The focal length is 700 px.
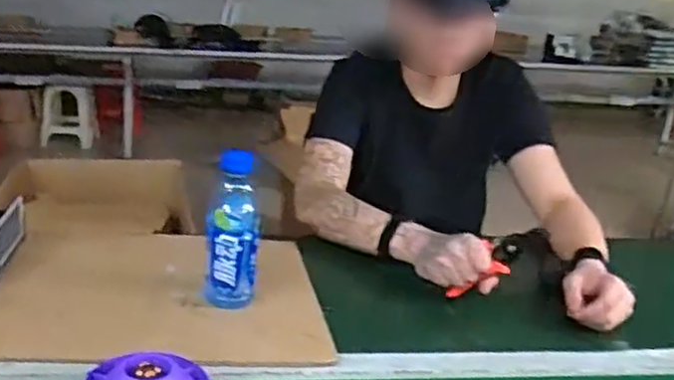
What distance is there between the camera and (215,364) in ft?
2.595

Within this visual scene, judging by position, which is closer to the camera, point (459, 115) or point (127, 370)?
point (127, 370)

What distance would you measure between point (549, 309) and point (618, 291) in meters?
0.111

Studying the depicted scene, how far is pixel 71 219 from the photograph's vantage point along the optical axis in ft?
5.409

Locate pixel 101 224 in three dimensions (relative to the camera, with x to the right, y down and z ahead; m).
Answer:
(-0.602, 0.086, 1.714)

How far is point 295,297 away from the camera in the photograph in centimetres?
96.0

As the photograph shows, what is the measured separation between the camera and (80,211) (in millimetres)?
1657

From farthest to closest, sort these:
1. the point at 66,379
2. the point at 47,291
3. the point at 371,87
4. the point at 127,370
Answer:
the point at 371,87 → the point at 47,291 → the point at 66,379 → the point at 127,370

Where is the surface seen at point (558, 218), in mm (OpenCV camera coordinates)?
(372, 51, 1264)

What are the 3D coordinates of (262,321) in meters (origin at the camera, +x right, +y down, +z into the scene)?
(-0.098, 0.173, 0.901)

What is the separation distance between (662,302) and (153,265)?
0.905 meters

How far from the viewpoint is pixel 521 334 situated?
1.076m

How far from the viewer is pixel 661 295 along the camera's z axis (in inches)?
52.27

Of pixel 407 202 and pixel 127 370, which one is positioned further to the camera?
pixel 407 202

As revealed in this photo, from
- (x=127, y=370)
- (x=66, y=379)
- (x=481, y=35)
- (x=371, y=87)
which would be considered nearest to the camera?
(x=127, y=370)

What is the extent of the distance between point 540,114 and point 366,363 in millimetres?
771

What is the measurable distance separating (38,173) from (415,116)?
873 millimetres

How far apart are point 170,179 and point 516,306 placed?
1.038 m

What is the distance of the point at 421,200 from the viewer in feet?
4.965

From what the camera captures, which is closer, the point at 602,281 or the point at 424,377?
the point at 424,377

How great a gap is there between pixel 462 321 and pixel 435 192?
0.461 metres

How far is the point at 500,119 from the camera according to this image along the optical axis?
145.3cm

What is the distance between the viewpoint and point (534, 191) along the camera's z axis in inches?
51.75
